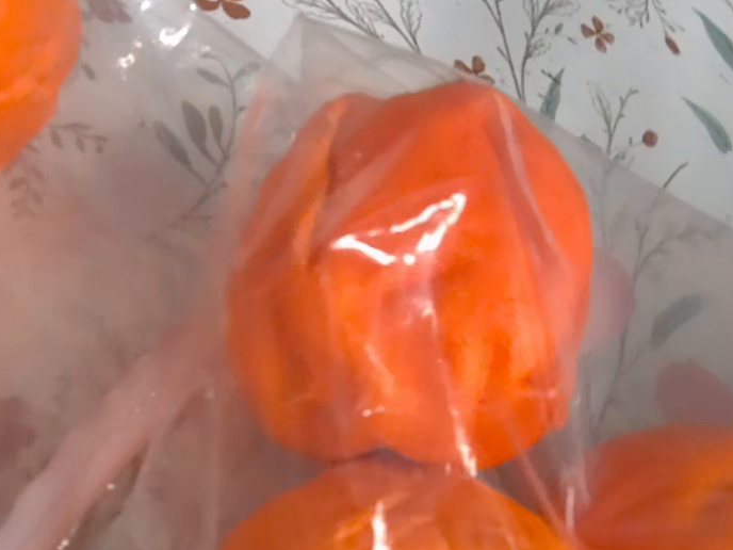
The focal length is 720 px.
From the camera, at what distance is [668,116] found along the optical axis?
261 millimetres

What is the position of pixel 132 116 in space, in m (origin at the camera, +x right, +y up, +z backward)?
(-0.057, 0.035, -0.188)

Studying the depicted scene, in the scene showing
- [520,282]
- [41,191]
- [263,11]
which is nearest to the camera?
[520,282]

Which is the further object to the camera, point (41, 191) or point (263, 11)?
point (263, 11)

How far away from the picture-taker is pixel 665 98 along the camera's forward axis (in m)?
0.264

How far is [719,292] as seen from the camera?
0.233 m

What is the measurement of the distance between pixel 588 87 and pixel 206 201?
142 mm

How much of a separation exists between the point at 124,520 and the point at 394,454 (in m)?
0.066

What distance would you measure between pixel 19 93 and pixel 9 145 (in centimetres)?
1.3

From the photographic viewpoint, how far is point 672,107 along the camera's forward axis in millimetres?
264

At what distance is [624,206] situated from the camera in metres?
0.234

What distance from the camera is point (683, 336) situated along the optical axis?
0.220 m

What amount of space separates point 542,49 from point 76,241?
0.164 metres

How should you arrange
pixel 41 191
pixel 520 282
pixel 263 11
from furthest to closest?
1. pixel 263 11
2. pixel 41 191
3. pixel 520 282

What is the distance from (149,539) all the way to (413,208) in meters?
0.084

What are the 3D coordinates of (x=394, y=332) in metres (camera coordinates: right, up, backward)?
(0.005, -0.009, -0.115)

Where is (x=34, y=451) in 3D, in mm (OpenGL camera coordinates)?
(-66, -34, -147)

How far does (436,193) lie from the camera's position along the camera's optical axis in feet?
0.397

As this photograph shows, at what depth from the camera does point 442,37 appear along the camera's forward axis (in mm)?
237

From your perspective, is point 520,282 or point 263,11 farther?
point 263,11

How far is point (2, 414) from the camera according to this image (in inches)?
5.83
